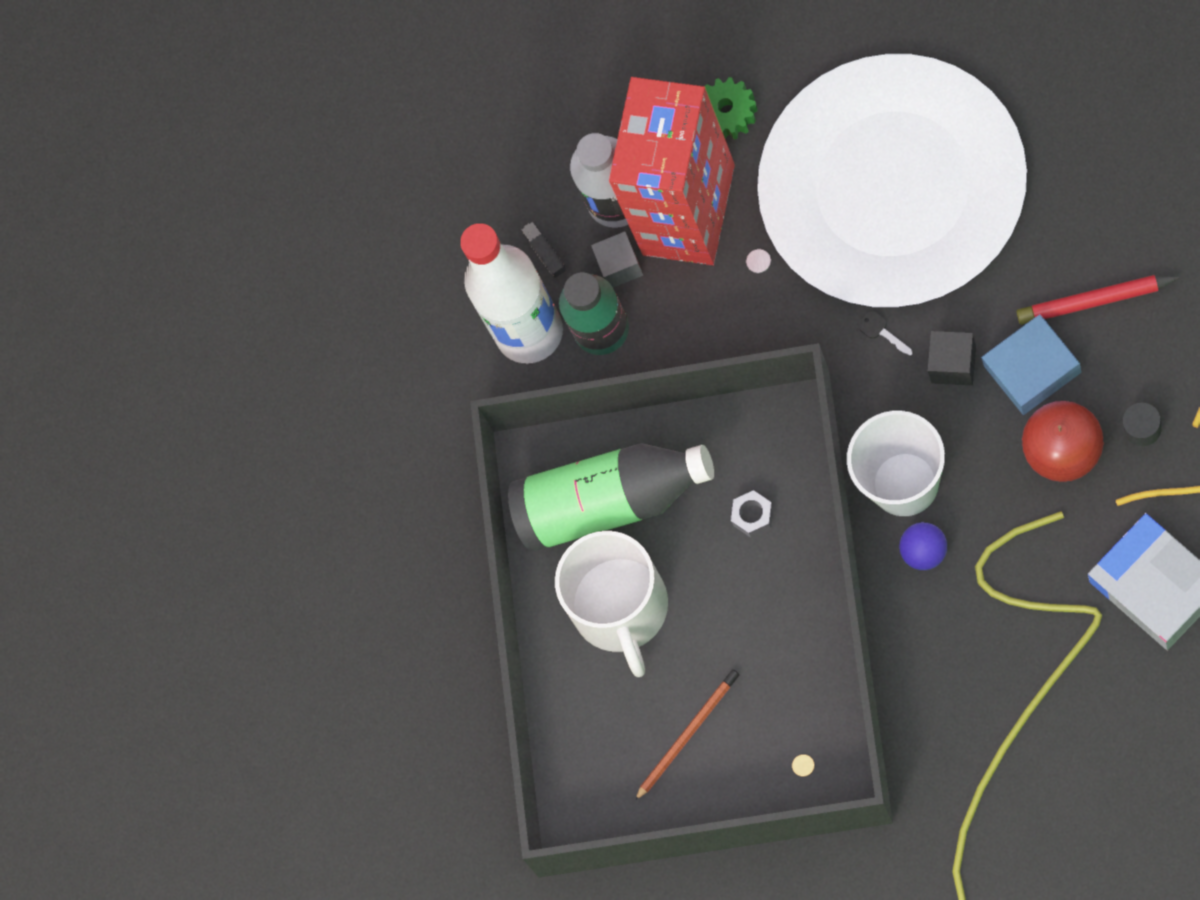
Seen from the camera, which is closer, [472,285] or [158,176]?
[472,285]

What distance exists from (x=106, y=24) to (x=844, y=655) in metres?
0.903

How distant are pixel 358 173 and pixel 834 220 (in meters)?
0.428

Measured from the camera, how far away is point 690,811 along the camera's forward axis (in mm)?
3810

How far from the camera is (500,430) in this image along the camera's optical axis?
12.913 ft

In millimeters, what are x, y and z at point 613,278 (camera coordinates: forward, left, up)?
(3943, -12, 148)

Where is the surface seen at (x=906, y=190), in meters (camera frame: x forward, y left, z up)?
(3.940, -0.264, 0.224)

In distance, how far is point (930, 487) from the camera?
12.404 feet

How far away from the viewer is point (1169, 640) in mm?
3766

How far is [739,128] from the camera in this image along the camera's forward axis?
3.979 m

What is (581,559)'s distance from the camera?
3.845 meters

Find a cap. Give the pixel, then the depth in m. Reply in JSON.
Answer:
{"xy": [1142, 424], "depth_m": 3.823}

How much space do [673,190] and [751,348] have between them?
20.5cm

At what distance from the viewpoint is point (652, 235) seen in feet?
12.817

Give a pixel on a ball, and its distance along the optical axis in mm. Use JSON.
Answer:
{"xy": [923, 546], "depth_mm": 3807}

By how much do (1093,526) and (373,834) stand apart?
0.659 meters

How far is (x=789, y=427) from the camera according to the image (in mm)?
3895
